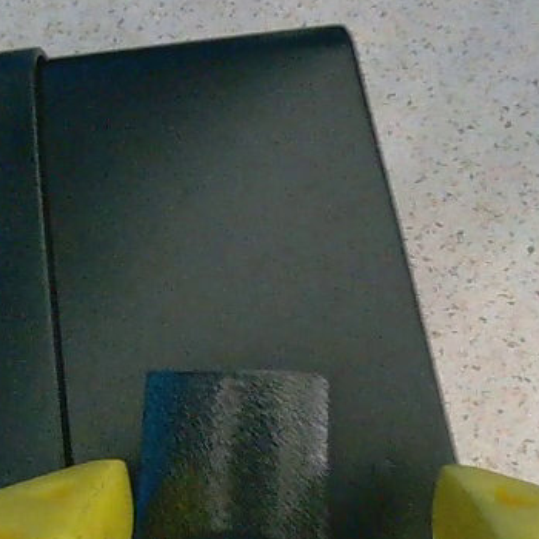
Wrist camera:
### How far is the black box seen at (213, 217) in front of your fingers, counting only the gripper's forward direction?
4.5 cm

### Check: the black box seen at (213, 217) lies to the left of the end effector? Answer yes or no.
yes

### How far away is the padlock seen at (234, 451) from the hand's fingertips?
1.0 cm

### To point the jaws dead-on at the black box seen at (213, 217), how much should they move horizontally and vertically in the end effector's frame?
1.4 cm to the left, 2.9 cm up

